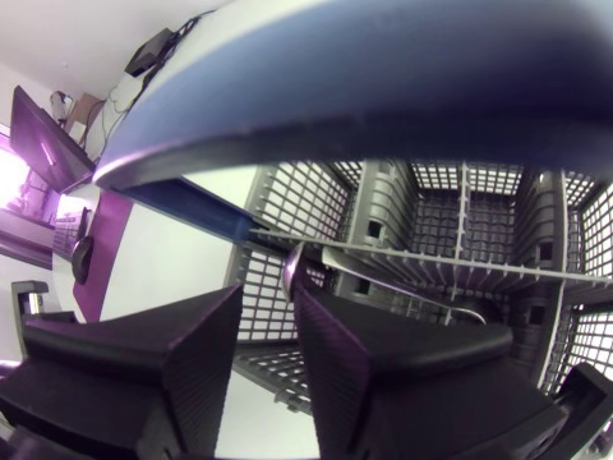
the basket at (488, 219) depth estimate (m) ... 0.21
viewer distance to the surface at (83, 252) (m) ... 0.54
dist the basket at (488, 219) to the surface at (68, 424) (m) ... 0.26
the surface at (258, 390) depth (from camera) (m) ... 0.25
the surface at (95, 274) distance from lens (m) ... 0.53
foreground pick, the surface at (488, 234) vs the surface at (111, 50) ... surface at (488, 234)
